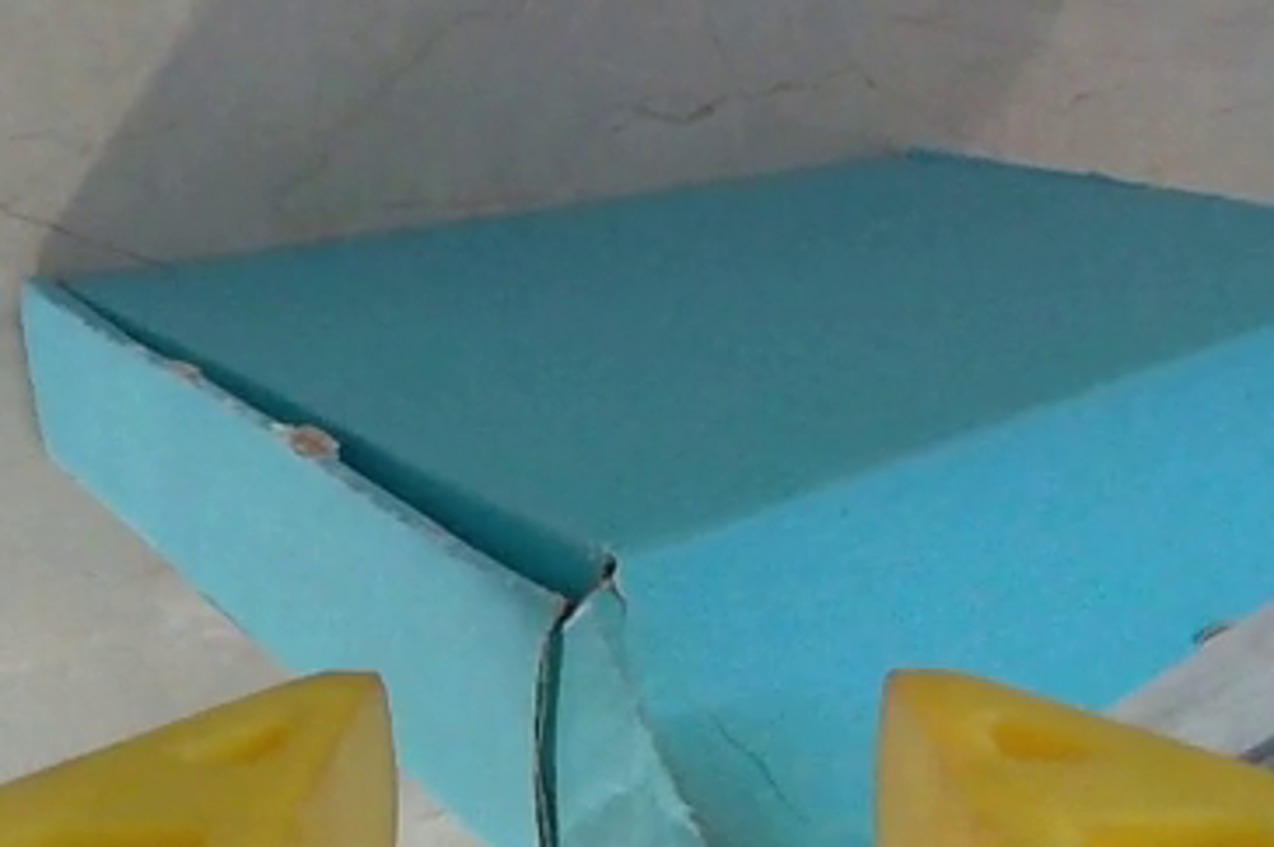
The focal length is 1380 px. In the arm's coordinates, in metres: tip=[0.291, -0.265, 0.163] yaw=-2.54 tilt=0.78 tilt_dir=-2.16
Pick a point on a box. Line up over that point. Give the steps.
Box: at (855, 400)
Where the gripper would land: (455, 636)
Gap right in the picture ≈ 0.056 m
Gap up in the picture ≈ 0.005 m
Picture right, in the arm's axes = (cos(yaw), sin(yaw)) = (cos(-2.54), sin(-2.54)) = (-0.824, -0.566)
Picture up, in the arm's axes = (-sin(yaw), cos(yaw)) = (0.566, -0.824)
Move = gap right * picture right + gap up * picture up = 0.056 * (-0.824, -0.566) + 0.005 * (0.566, -0.824) = (-0.043, -0.036) m
Target = tip + move = (0.291, -0.265) + (-0.043, -0.036) = (0.248, -0.301) m
Length of the move = sqrt((-0.043)^2 + (-0.036)^2) = 0.056 m
Lined up before the move (within 0.02 m)? 0.056 >= 0.02, so no
